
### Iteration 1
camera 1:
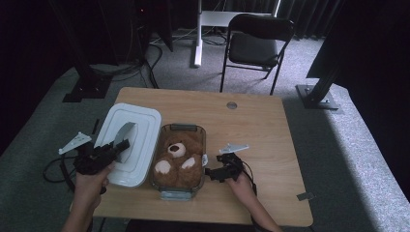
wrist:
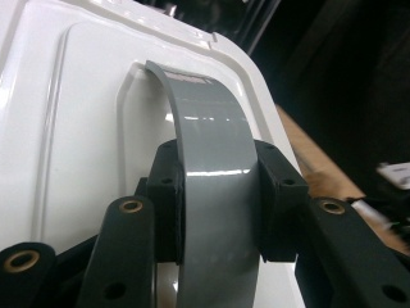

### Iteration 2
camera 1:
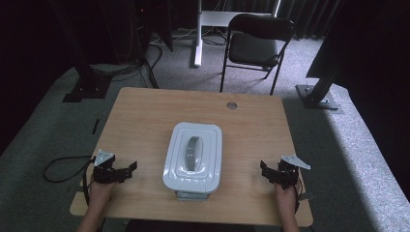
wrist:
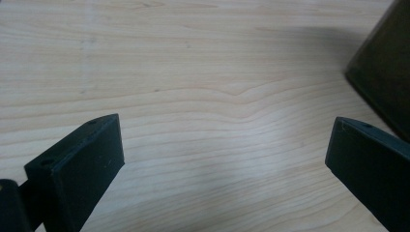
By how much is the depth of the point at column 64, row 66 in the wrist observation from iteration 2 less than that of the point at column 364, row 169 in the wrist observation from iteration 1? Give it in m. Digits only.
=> 1.13
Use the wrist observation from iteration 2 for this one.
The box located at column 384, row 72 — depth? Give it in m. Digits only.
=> 0.19
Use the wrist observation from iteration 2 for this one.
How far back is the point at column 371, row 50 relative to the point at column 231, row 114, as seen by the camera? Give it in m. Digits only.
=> 0.03
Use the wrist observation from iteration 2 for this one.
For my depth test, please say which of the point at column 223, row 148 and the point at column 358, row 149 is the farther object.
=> point at column 223, row 148
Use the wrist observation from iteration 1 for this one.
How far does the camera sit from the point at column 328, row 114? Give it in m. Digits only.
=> 1.39
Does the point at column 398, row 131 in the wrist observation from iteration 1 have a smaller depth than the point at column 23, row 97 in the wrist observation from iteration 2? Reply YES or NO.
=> NO.
